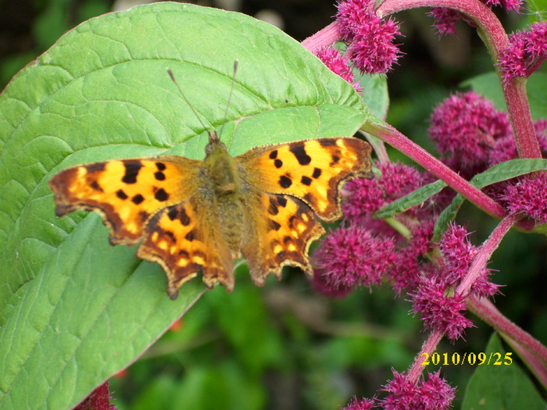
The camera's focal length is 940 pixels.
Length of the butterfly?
Around 4.6cm.
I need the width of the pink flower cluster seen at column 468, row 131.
Around 1.4cm.
